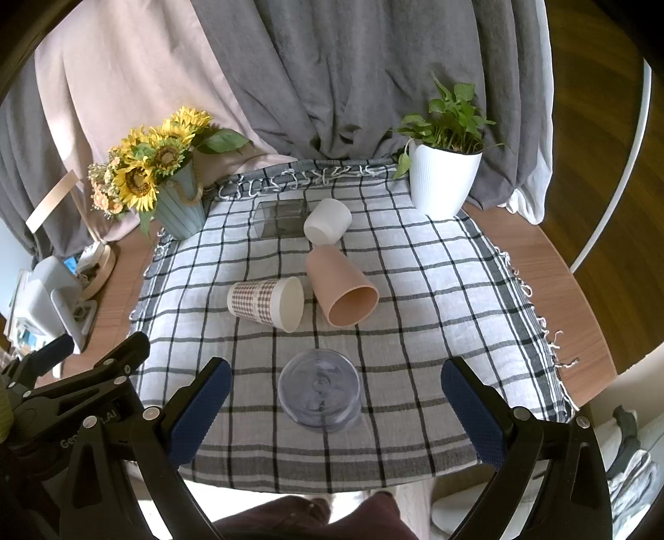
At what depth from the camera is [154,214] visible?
417 mm

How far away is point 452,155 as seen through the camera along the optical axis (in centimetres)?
34.8

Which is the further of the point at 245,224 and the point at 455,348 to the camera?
the point at 245,224

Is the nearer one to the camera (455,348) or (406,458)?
(406,458)

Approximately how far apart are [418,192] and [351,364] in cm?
39.2

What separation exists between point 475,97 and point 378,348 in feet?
1.624

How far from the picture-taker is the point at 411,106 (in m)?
0.458

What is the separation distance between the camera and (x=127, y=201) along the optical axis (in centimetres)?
31.2

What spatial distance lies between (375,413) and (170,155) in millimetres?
491

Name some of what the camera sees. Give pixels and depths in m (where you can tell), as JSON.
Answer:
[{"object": "pink cup", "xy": [340, 286], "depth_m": 0.304}, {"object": "dark clear box", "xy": [281, 218]}, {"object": "clear plastic cup", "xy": [319, 394]}, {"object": "checked paper cup", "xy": [265, 304], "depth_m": 0.310}, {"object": "checked cloth", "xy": [415, 298], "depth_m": 0.367}, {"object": "white plant pot", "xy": [444, 182], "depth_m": 0.401}]

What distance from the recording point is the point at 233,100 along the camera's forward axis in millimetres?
448

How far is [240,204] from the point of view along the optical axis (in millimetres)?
555

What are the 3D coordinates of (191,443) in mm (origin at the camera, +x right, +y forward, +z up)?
(-51, 66, -55)

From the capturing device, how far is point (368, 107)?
16.12 inches

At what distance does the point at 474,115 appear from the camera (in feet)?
1.207

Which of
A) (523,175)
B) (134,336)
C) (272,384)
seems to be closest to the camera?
(134,336)

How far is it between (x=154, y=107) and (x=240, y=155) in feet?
0.860

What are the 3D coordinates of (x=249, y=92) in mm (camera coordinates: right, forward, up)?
(-183, 408, 411)
